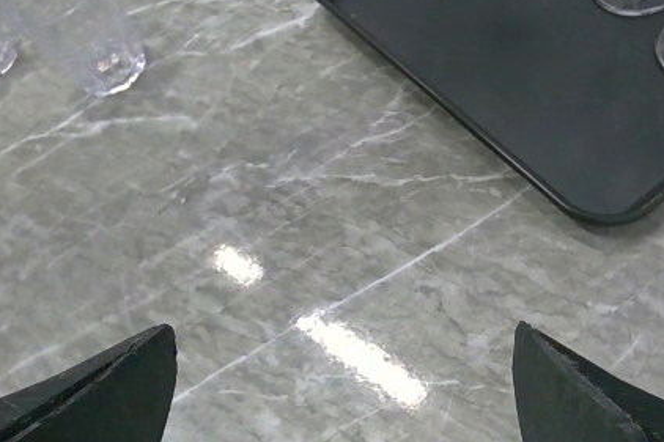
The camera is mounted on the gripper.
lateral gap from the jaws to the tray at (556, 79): 0.145 meters right
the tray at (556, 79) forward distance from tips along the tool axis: 0.314 meters
